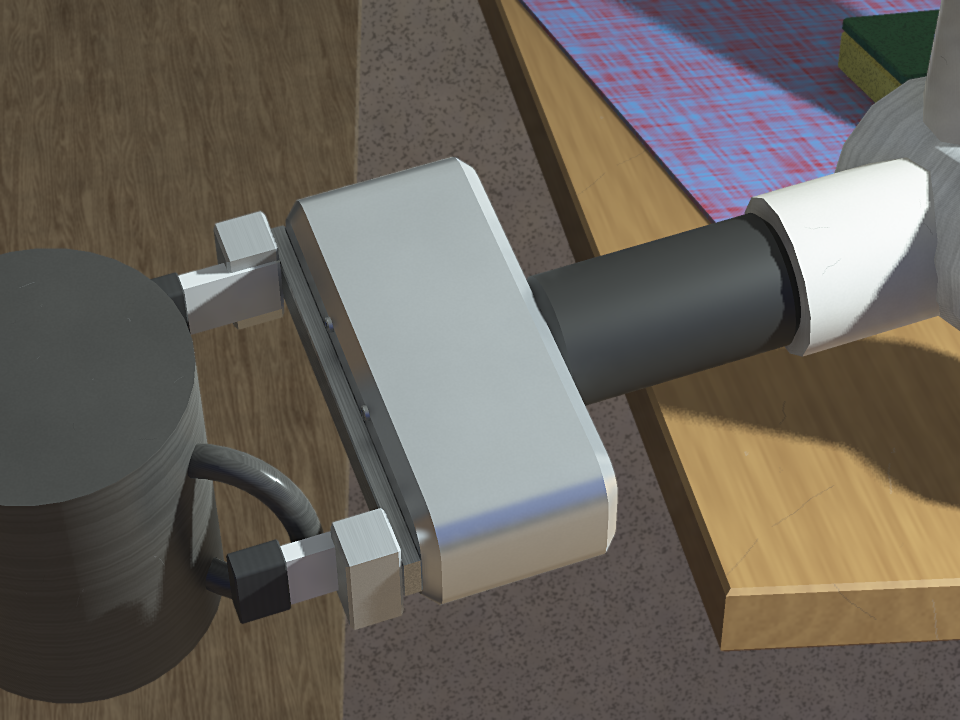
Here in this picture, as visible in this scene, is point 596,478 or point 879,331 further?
point 879,331

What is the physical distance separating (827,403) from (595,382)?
300 mm

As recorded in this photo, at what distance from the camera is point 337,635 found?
2631 millimetres

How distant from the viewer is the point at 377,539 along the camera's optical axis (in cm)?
81.1

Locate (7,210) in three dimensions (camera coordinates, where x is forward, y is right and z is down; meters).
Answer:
(3.345, -0.545, -0.173)

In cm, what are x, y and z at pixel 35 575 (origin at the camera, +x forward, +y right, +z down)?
(80.4, -12.3, 6.0)

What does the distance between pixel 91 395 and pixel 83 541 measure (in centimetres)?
4.0

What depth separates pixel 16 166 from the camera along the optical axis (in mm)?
3447

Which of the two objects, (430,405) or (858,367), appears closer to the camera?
(430,405)

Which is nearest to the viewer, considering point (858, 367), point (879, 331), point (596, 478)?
point (596, 478)

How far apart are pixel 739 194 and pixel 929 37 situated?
162 mm

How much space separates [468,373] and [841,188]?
0.13m

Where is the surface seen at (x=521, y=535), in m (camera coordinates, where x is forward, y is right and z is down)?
(0.819, 0.012, 0.050)

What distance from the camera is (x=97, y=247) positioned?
327.5cm

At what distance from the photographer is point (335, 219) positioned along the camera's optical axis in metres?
0.87

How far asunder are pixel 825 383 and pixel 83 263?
417mm

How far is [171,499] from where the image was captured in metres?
0.81

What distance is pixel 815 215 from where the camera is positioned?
869 mm

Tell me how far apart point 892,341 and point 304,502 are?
0.43m

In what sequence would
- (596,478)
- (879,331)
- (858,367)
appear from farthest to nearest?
(858,367)
(879,331)
(596,478)

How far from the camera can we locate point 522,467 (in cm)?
81.9

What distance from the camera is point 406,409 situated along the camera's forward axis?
83.1 cm
